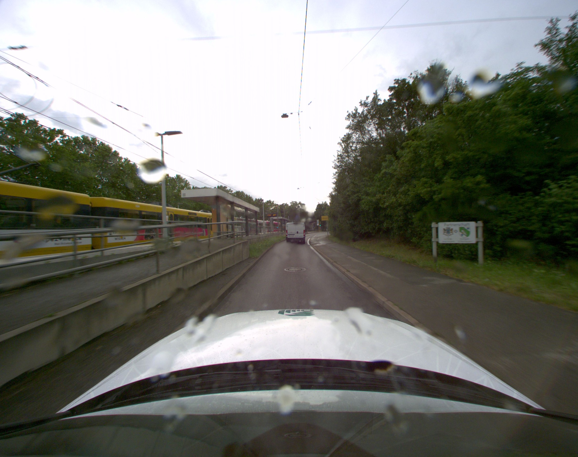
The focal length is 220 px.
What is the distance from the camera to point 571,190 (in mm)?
5337

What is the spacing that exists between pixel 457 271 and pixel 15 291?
371 inches

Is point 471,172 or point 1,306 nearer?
point 1,306

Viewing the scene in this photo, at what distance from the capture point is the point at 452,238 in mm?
6744

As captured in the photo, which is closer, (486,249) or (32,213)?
(32,213)

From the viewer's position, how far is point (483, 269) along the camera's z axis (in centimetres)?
540

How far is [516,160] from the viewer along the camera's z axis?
8.00 m

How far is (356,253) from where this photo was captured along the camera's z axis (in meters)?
11.3

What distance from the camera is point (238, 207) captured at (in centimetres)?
1604

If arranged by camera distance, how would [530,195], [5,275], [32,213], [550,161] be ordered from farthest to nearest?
[530,195] > [550,161] > [32,213] > [5,275]

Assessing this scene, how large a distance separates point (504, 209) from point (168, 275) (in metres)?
9.54

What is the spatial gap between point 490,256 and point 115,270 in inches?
422

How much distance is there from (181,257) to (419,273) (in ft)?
21.7

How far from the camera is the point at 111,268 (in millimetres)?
4922

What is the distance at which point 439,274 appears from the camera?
594 centimetres

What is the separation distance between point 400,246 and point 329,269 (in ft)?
20.6

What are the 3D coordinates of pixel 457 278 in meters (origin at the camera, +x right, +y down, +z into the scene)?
(4.08, 1.27, 5.38)

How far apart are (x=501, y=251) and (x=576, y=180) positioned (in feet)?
9.48

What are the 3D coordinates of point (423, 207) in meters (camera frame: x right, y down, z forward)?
(5.26, -0.76, 8.71)

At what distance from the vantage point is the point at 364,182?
1416 centimetres

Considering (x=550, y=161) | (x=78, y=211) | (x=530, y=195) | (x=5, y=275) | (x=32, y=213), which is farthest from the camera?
(x=78, y=211)

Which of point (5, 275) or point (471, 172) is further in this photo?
point (471, 172)

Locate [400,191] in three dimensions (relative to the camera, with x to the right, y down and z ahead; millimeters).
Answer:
(4806, -1582, 9651)
